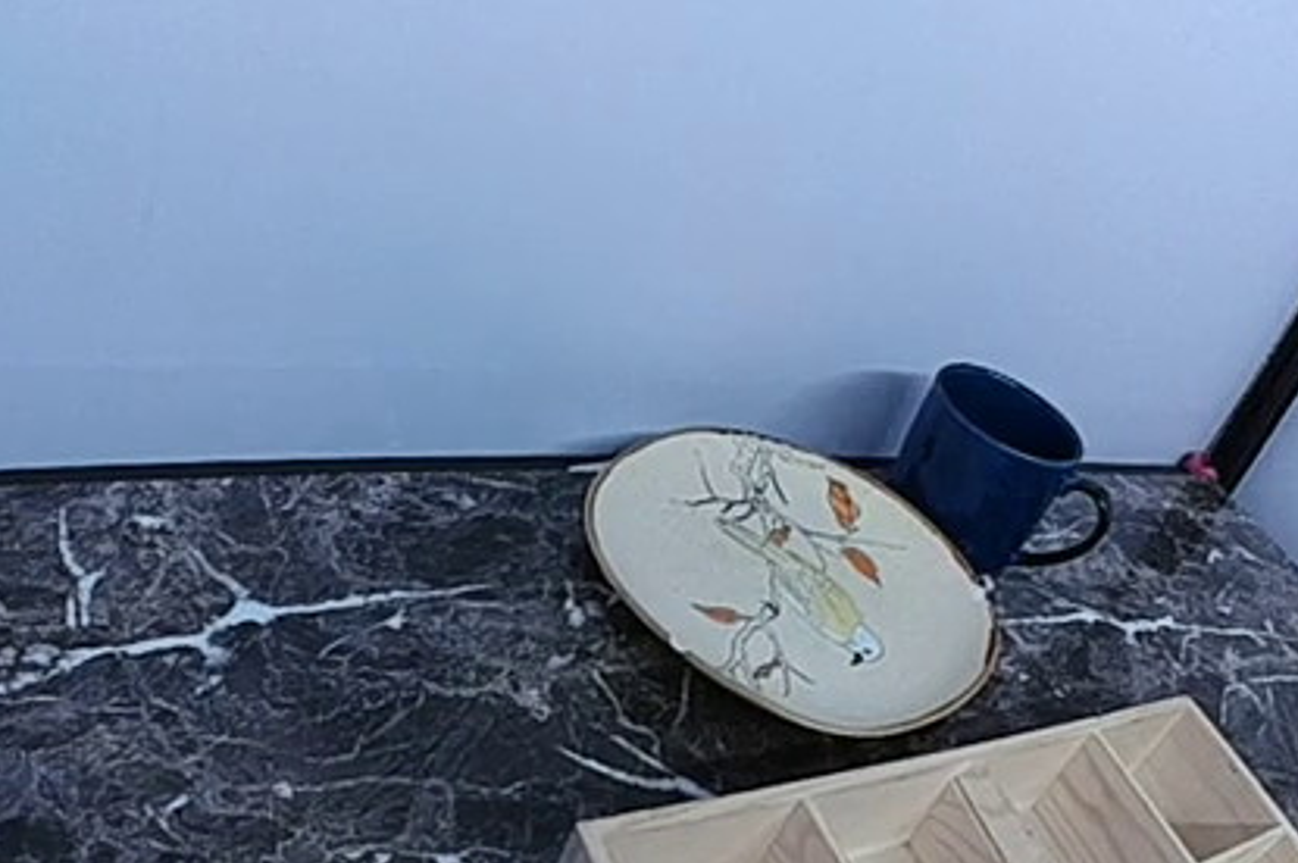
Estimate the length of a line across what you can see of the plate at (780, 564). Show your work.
True span ≈ 19.8 cm
Edge pixels: (607, 467), (977, 689)
Span in pixels = √((977 - 607)² + (689 - 467)²) = 431 px
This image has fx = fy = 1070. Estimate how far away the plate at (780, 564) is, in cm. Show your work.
Distance = focal length × true span / span in pixels = 1070 × 19.8 / 431 = 49.2 cm
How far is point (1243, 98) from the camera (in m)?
0.582
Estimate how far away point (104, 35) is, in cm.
32.8
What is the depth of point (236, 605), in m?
0.399
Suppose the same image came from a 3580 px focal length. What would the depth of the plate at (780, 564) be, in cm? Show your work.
Distance = focal length × true span / span in pixels = 3580 × 19.8 / 431 = 164.5 cm
